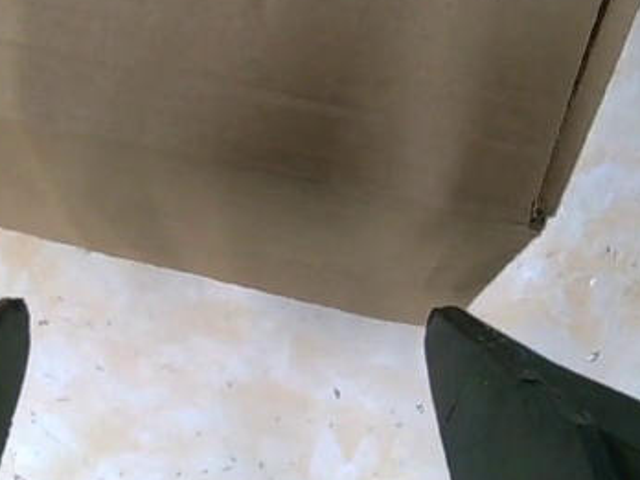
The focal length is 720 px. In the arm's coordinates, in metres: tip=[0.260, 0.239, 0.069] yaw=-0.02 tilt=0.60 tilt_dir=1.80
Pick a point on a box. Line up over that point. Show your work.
Box: pixel (166, 2)
Going straight down, the gripper lands at: (255, 240)
Gap right in the picture ≈ -0.007 m
Gap up in the picture ≈ 0.063 m
Picture right, in the arm's axes = (cos(yaw), sin(yaw)) = (cos(-0.02), sin(-0.02)) = (1.000, -0.020)
Picture up, in the arm's axes = (-sin(yaw), cos(yaw)) = (0.020, 1.000)
Move = gap right · picture right + gap up · picture up = -0.007 · (1.000, -0.020) + 0.063 · (0.020, 1.000) = (-0.006, 0.063) m
Target = tip + move = (0.260, 0.239) + (-0.006, 0.063) = (0.254, 0.302) m
Distance to move = √((-0.006)² + 0.063²) = 0.063 m
Already lined up (within 0.02 m)? 0.063 ≥ 0.02, so no
